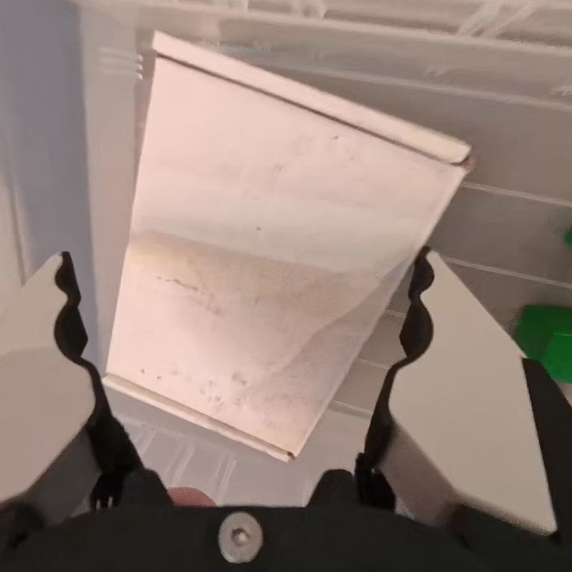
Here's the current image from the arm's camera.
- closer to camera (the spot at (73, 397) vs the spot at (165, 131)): the spot at (73, 397)
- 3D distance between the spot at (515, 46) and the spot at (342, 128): 4.9cm
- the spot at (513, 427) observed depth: 7.3cm
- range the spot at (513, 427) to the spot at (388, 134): 8.5cm
